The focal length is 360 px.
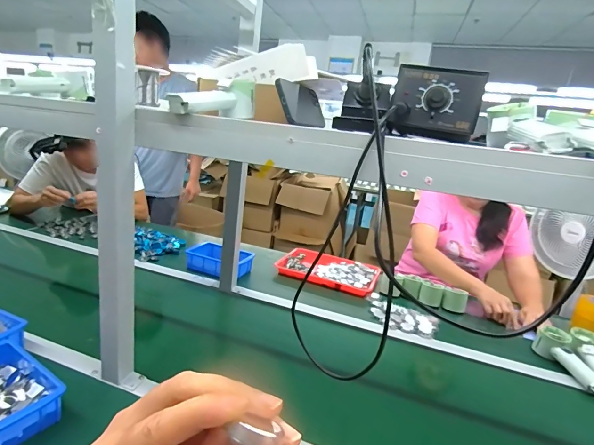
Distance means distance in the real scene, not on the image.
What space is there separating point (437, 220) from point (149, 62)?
1.730 meters

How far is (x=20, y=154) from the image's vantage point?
2.120m

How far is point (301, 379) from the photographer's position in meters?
1.107

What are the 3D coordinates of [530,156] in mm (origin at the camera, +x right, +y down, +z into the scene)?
(255, -73, 412)

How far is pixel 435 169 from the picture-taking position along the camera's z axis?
0.440 metres

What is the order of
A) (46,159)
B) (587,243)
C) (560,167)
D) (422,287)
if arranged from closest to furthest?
1. (560,167)
2. (422,287)
3. (587,243)
4. (46,159)

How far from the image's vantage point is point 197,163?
7.088 feet

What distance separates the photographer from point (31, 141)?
2049mm

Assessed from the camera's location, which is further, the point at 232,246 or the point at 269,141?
the point at 232,246

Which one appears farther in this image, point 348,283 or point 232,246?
point 348,283

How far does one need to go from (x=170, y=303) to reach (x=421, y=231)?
93.5cm

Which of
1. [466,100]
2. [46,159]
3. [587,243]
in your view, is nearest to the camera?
[466,100]

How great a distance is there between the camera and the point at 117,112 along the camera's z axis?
506mm

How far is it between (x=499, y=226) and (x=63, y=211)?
1.861 metres

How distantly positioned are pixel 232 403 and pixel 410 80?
0.468m

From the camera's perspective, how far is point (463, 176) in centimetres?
43.4

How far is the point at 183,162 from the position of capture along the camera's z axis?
2.253 metres

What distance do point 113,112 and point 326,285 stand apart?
2.802ft

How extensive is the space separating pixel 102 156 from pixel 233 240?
0.530 metres

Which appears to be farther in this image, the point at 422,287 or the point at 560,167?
the point at 422,287

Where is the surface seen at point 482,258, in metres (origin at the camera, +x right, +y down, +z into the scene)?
(0.705, 0.137, 1.421)

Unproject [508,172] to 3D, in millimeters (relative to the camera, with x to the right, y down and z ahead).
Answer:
(235, -55, 417)

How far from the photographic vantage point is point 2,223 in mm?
1551
